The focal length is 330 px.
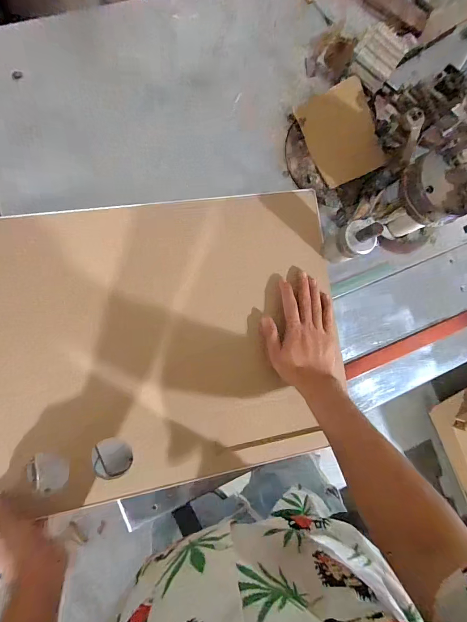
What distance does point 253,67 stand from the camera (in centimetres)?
61.0

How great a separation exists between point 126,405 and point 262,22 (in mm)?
728

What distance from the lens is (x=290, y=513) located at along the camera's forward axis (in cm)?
54.7

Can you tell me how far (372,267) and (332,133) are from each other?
256 millimetres

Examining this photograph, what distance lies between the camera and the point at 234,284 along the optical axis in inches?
23.01

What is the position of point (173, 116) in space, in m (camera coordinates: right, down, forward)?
(-0.106, -0.342, 0.585)

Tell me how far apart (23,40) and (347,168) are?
58.2cm

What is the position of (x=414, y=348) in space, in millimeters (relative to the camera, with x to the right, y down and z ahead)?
(364, 75, 668)

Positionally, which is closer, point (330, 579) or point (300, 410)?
point (330, 579)

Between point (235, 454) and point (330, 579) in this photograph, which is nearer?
point (330, 579)

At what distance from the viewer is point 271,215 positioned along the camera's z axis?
1.930 feet

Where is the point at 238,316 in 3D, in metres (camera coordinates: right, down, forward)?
(0.009, 0.010, 0.576)

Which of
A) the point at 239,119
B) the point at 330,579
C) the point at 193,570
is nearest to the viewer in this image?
the point at 193,570

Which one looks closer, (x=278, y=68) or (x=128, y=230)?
(x=128, y=230)

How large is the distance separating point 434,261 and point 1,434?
0.827 meters

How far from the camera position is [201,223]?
0.574 metres

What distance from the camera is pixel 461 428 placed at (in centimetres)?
142.6

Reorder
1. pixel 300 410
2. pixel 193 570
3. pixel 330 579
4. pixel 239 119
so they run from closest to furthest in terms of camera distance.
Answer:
pixel 193 570, pixel 330 579, pixel 300 410, pixel 239 119

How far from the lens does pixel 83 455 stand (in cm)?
52.2

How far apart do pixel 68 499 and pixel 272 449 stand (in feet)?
1.058

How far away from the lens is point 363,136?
23.60 inches

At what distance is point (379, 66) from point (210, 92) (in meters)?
0.292

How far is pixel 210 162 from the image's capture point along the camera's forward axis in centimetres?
59.0
